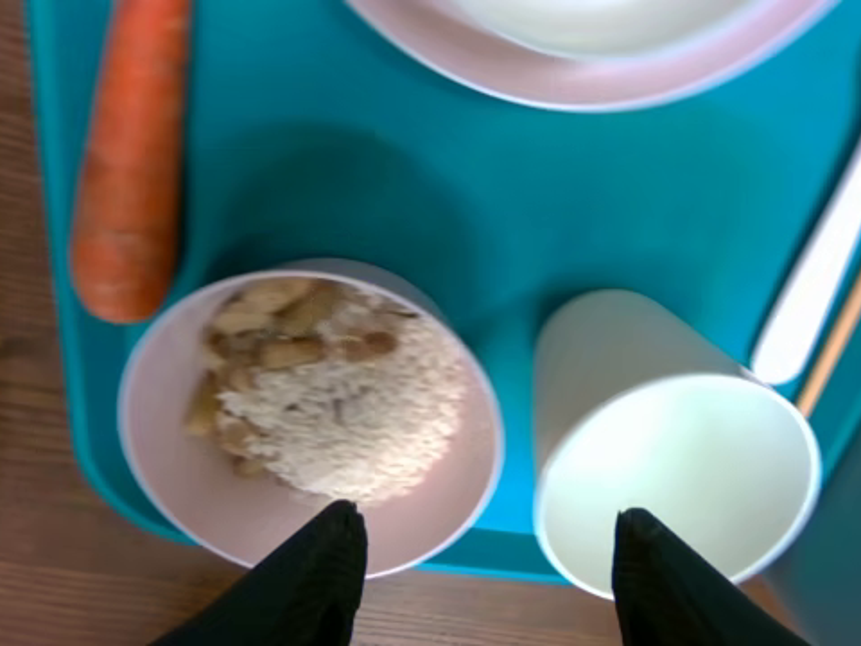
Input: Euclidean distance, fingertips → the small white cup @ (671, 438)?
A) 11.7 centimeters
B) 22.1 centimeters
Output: A) 11.7 centimeters
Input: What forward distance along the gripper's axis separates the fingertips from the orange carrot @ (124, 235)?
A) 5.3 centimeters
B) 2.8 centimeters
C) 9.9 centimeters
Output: C) 9.9 centimeters
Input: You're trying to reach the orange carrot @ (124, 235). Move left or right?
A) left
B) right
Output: A) left
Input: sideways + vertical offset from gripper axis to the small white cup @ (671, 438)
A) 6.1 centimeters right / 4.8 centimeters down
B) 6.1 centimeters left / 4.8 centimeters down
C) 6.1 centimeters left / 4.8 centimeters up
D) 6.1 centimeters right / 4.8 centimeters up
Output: A) 6.1 centimeters right / 4.8 centimeters down
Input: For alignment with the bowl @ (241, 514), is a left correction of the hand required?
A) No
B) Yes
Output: B) Yes
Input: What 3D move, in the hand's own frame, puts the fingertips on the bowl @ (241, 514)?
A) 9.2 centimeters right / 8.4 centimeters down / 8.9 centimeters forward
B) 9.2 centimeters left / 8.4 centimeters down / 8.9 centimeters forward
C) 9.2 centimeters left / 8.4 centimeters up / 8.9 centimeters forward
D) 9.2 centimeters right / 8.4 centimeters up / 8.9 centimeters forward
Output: B) 9.2 centimeters left / 8.4 centimeters down / 8.9 centimeters forward
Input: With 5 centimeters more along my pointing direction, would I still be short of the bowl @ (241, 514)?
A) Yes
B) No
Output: A) Yes
